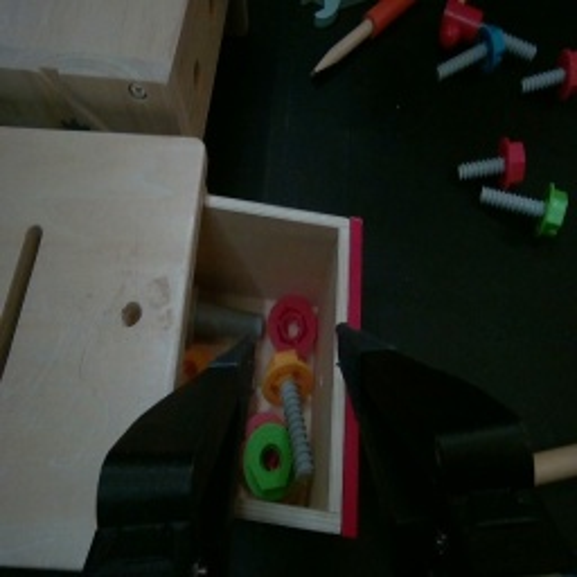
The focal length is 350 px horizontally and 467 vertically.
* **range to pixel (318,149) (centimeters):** 32
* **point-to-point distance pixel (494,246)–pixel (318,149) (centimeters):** 16
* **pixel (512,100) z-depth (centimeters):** 34
